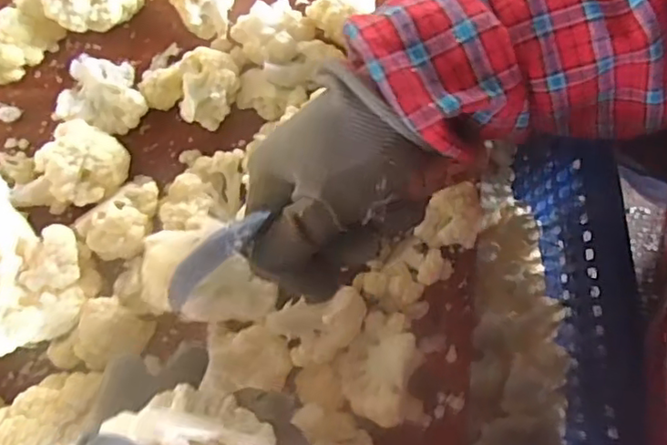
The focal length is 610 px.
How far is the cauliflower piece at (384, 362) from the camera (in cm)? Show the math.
Edge pixels: (379, 312), (379, 427)
Real size ≈ 6.9 cm
Size in pixels = 427 - 312 = 115 px
Depth = focal length * real size / size in pixels = 610 * 6.9 / 115 = 36.6 cm
